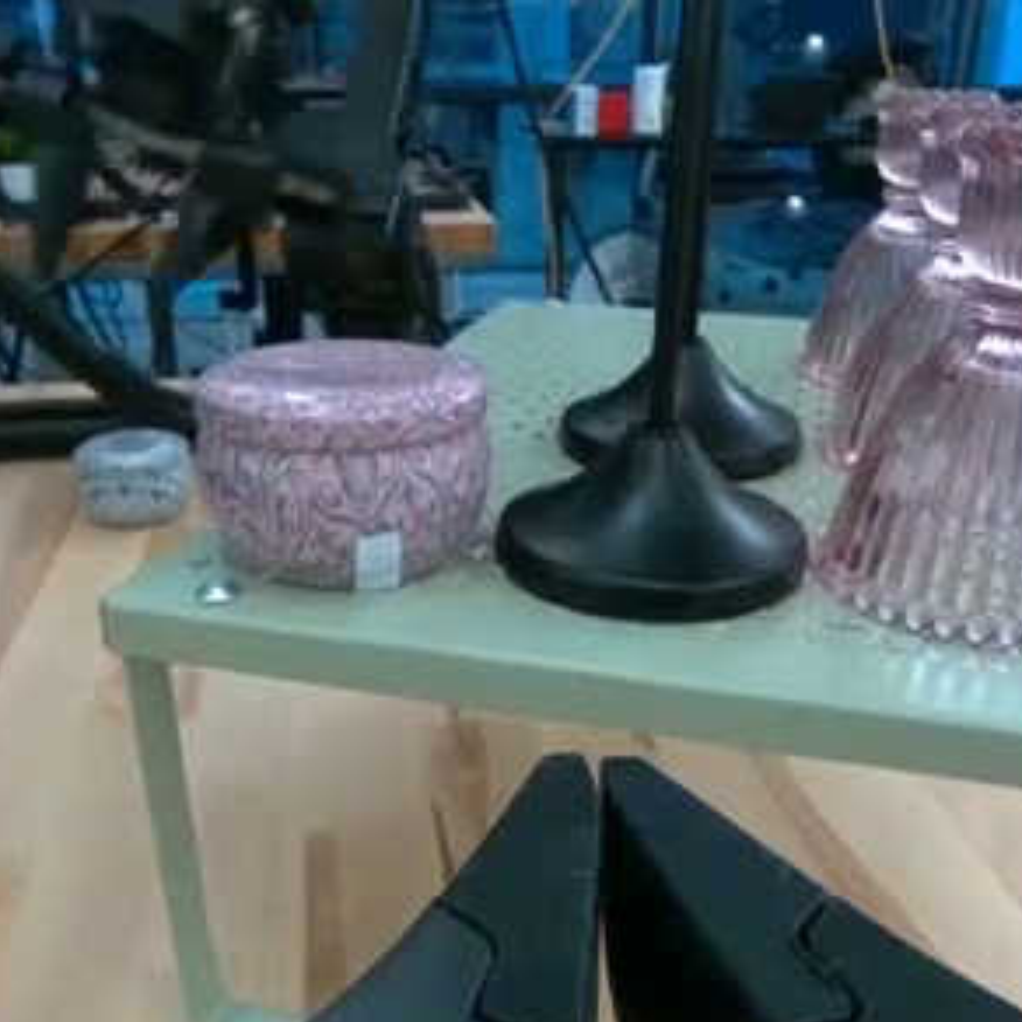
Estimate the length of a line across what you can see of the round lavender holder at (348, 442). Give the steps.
True size ~ 5.9 cm
Opposite edges: (197, 465), (488, 465)
Size in pixels = 488 - 197 = 291 px
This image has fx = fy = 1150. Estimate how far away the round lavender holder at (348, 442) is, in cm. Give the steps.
Distance from the camera = focal length * true size / size in pixels = 1150 * 5.9 / 291 = 23.3 cm
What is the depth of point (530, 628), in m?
0.223
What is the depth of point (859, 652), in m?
0.216
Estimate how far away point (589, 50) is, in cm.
417.9
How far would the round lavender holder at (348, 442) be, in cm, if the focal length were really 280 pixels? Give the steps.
Distance from the camera = focal length * true size / size in pixels = 280 * 5.9 / 291 = 5.7 cm
